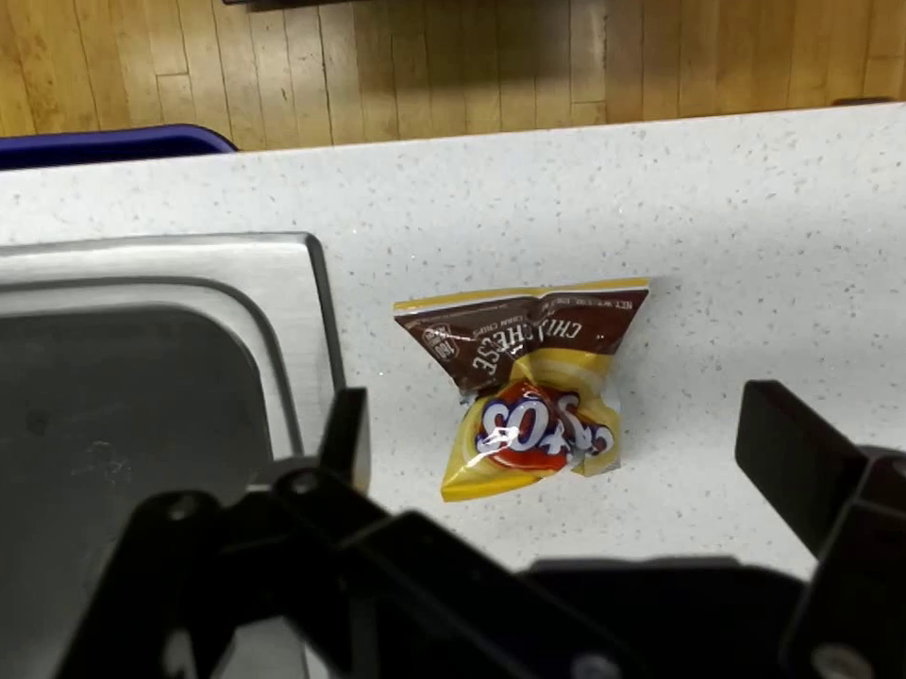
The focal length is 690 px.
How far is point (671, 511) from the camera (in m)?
0.413
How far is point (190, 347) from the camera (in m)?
0.488
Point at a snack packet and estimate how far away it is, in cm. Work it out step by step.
Pixel: (520, 342)
Endpoints: (520, 288), (545, 475)
Size in pixels = √((545 − 520)² + (475 − 288)²) = 189 px
True size ≈ 9.6 cm
Depth = focal length × true size ÷ size in pixels = 690 × 9.6 ÷ 189 = 35.0 cm
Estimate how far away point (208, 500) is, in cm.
11.0
